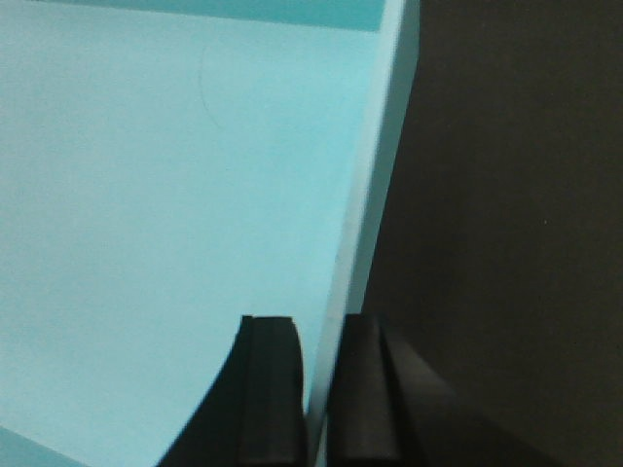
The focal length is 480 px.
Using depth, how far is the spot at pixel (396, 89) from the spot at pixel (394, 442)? 10.2 cm
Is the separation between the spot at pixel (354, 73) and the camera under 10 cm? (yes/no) no
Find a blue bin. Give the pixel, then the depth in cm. (166, 195), 22.6 cm
